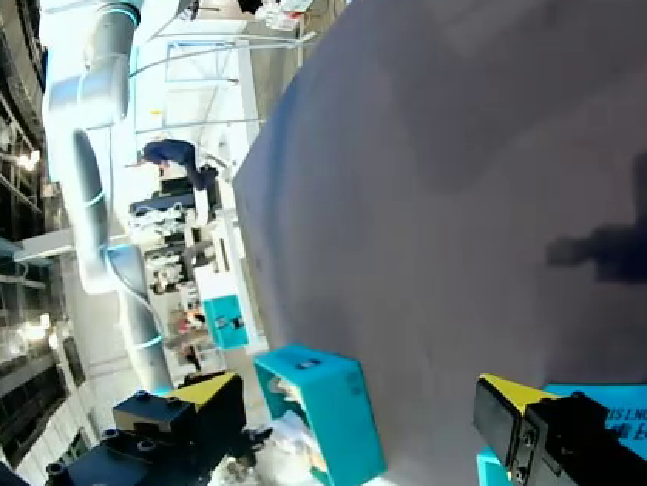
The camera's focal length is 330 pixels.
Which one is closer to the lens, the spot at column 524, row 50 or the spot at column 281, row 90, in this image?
the spot at column 524, row 50

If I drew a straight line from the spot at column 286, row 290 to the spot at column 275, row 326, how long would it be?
0.227 m

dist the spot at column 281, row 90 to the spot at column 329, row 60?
2.198 m

